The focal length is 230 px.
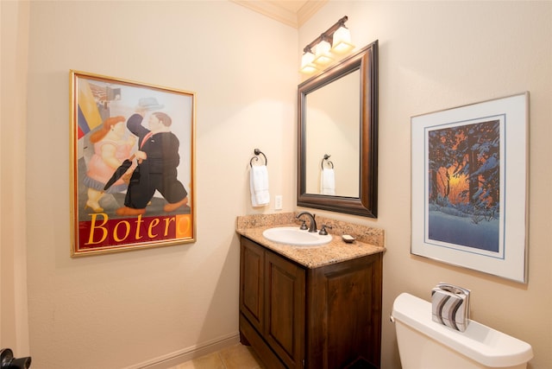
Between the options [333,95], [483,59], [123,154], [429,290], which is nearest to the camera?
[483,59]

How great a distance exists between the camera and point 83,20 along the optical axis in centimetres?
136

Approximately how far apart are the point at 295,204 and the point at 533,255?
1.49m

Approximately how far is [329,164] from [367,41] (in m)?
0.85

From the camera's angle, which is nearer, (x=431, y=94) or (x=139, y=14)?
(x=431, y=94)

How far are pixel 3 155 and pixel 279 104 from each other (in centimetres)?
168

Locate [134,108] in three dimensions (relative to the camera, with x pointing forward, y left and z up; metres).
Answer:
(1.48, 0.91, 0.49)

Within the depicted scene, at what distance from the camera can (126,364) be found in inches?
59.4

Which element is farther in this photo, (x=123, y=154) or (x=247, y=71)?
(x=247, y=71)

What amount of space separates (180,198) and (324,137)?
3.89 feet

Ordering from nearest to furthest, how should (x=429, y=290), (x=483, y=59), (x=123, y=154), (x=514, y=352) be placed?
(x=514, y=352), (x=483, y=59), (x=429, y=290), (x=123, y=154)

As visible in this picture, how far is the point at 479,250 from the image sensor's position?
102 centimetres

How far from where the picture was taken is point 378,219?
1451mm

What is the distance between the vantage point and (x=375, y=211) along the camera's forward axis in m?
1.45

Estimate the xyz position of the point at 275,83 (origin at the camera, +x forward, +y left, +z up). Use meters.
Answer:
(2.02, 0.00, 0.88)

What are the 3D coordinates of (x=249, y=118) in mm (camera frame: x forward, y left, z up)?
(1897, 217, 540)

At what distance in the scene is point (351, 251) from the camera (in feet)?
4.33

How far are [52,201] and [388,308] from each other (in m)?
2.05

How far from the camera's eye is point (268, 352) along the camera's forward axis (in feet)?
4.76

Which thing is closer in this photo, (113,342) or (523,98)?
(523,98)

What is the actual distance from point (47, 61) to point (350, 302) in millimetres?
2147

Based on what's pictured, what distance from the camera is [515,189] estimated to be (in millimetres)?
920

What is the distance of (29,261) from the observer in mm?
1265
